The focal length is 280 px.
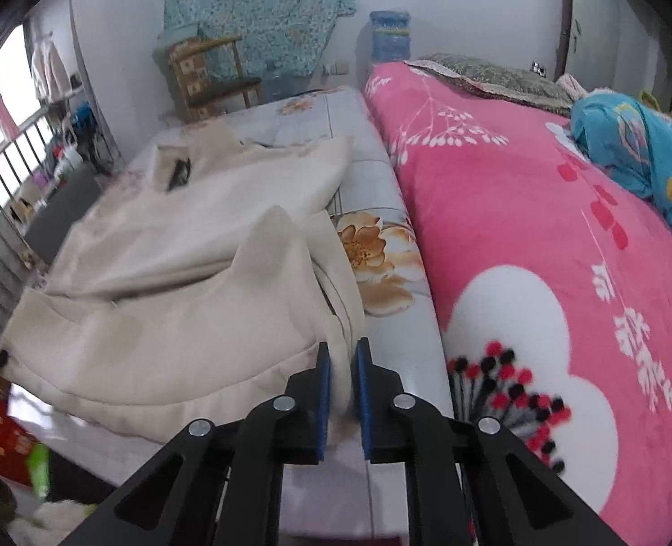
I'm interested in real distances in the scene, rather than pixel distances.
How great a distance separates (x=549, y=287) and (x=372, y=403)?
17.3 cm

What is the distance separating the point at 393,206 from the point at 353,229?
5.1 centimetres

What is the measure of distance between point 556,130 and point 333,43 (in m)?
1.700

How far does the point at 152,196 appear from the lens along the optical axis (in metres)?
0.336

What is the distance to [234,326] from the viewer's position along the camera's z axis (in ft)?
0.568

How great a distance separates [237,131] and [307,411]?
0.573 meters

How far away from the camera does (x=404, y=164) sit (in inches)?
12.80

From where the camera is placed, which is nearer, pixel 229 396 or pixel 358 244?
pixel 229 396

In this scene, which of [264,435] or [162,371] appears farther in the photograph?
[162,371]

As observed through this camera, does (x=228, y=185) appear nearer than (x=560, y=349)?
No

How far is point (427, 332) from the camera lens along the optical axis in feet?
0.593

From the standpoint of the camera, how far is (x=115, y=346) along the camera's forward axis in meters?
0.177

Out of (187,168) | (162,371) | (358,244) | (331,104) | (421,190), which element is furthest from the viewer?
(331,104)

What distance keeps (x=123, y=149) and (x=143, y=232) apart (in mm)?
1817

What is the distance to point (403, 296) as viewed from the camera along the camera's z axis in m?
0.195

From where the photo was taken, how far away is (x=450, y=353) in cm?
17.5

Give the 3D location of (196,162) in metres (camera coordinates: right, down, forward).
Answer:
(-0.205, -0.163, 0.347)

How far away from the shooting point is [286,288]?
0.163m

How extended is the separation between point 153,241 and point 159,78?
2.030 meters

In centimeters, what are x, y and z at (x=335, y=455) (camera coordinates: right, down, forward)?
(-0.1, 10.7, 13.7)

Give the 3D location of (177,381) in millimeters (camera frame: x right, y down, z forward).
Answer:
(-111, 74, 160)

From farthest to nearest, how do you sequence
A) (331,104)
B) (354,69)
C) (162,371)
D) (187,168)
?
(354,69) > (331,104) > (187,168) > (162,371)
